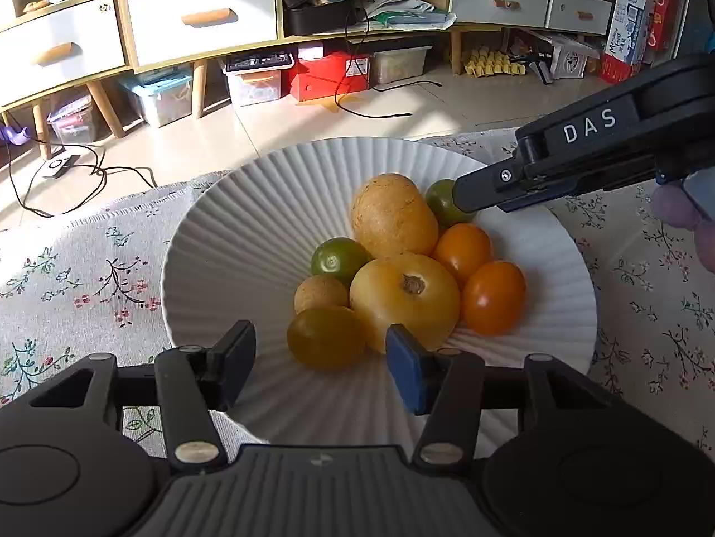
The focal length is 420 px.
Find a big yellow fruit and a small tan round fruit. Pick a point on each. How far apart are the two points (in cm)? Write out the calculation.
Big yellow fruit: pixel (402, 292), depth: about 17.0 cm
Small tan round fruit: pixel (318, 292), depth: about 18.1 cm
Offset in the image plane: about 3.5 cm
Depth offset = 18.1 - 17.0 = 1.1 cm
Total distance = sqrt(offset in the image plane^2 + depth offset^2) = sqrt(3.5^2 + 1.1^2) = 3.7 cm
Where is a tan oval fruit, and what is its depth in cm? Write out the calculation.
Position in the image: (392, 214)
Edges: (350, 218), (433, 212)
Size in pixels = sqrt((433 - 350)^2 + (218 - 212)^2) = 83 px
Actual size: about 4.1 cm
Distance = focal length * actual size / size in pixels = 420 * 4.1 / 83 = 20.7 cm
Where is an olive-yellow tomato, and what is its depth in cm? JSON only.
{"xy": [324, 337], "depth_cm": 15.9}
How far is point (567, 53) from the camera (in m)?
1.296
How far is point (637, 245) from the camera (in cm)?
24.3
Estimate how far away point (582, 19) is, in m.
1.243
